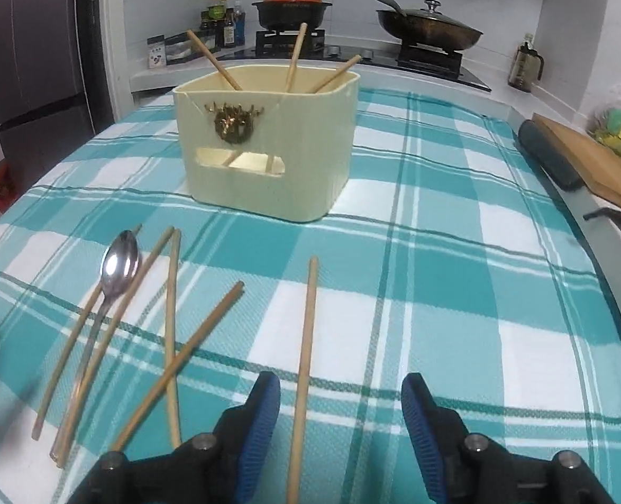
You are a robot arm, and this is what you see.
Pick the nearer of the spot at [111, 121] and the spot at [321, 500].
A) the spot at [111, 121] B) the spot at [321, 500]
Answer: B)
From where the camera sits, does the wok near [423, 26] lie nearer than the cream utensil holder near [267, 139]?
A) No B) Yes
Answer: A)
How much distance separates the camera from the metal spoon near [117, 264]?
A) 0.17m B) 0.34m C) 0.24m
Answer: C)
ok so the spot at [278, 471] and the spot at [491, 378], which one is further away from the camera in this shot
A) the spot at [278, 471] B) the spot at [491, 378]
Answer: B)
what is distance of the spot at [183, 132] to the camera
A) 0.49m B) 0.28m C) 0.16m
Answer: B)
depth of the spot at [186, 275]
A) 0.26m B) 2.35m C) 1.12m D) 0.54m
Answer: A)
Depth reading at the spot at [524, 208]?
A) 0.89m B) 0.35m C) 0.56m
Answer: B)
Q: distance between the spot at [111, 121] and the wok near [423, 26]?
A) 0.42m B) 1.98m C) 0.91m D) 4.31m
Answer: C)
